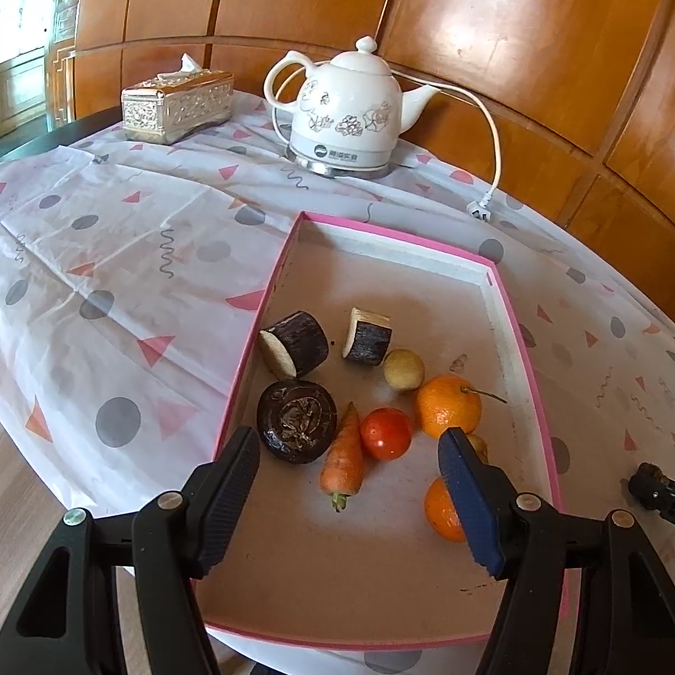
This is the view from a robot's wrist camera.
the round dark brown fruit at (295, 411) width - 4.1 cm
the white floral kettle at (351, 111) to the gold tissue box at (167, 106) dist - 27.5 cm
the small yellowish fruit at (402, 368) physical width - 2.6 cm
